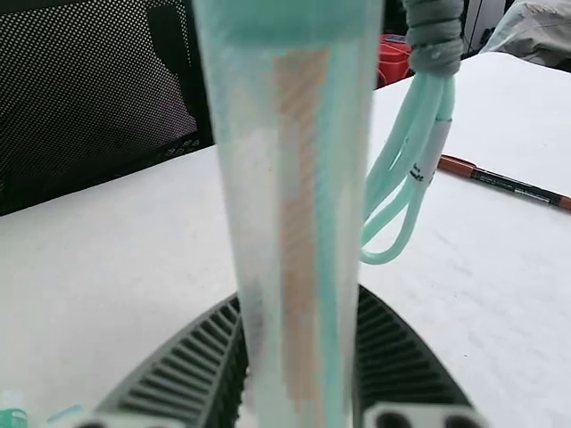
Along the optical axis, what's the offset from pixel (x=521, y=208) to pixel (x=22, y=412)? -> Around -10.7 centimetres.
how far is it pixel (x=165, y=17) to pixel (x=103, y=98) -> Around 13.4 centimetres.
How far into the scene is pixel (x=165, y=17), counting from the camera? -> Around 52.6 centimetres.
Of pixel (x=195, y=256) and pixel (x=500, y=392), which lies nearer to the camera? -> Pixel (x=500, y=392).
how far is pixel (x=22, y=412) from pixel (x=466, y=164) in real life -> Around 38.6 centimetres.
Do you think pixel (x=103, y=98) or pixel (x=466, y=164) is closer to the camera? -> Pixel (x=466, y=164).
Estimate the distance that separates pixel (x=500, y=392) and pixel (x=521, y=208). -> Around 17.5 centimetres.
